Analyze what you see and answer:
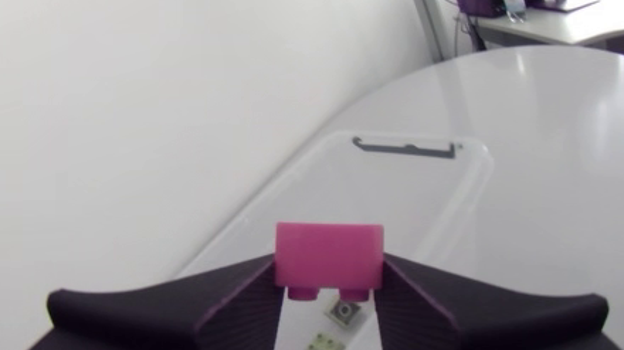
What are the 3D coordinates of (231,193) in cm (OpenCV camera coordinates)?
(-17.5, 4.0, 68.5)

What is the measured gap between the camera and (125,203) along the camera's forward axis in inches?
20.40

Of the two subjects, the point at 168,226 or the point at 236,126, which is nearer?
the point at 168,226

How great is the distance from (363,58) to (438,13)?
288mm

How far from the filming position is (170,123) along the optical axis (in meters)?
0.575

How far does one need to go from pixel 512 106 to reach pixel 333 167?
0.437 meters

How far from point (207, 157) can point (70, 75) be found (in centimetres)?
32.8

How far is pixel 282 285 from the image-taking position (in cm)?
8.9

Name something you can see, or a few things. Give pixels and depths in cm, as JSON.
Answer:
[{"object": "container", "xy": [433, 177], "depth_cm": 29.6}]

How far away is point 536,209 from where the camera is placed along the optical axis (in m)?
0.346

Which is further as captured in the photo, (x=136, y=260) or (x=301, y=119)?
(x=301, y=119)

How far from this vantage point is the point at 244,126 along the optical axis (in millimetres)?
696

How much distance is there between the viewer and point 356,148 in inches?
13.55

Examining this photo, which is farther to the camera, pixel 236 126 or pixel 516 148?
pixel 236 126

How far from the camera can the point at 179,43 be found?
0.566 metres

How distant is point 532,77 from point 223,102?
70.8cm

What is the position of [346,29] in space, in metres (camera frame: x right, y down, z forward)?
(0.104, -0.453, 0.921)

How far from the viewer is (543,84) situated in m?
0.554
